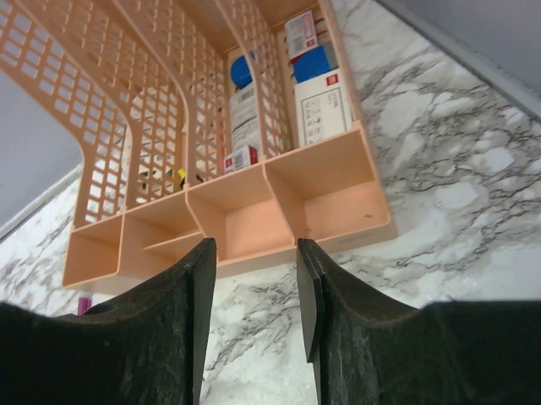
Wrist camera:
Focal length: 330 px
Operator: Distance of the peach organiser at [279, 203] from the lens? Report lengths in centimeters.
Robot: Roughly 28.1 cm from the viewpoint.
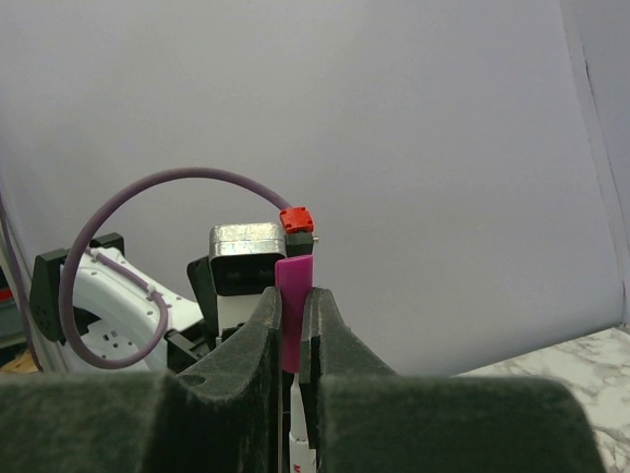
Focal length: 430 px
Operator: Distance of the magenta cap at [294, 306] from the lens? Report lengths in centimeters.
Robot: Roughly 12.8 cm from the viewpoint.
